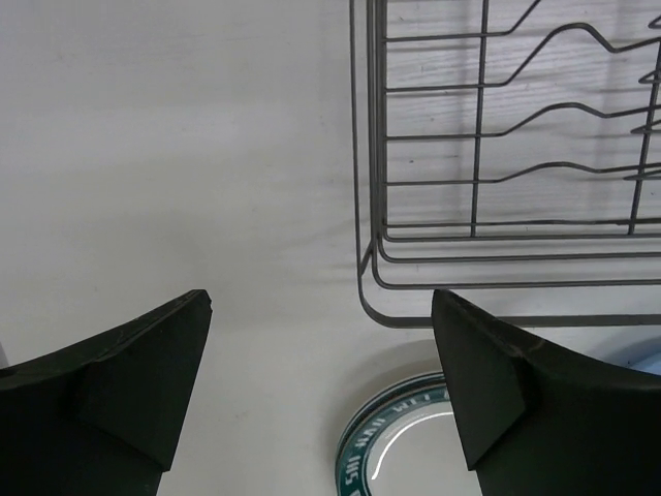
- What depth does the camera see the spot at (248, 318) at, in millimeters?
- I'd say 340 mm.
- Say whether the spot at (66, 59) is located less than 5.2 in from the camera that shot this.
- no
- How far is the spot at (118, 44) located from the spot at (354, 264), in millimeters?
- approx 232 mm
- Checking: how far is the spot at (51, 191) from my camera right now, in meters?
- Depth: 0.314 m.
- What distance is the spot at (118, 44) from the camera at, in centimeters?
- 28.0 cm.
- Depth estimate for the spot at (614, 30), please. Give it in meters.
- Around 0.264 m.
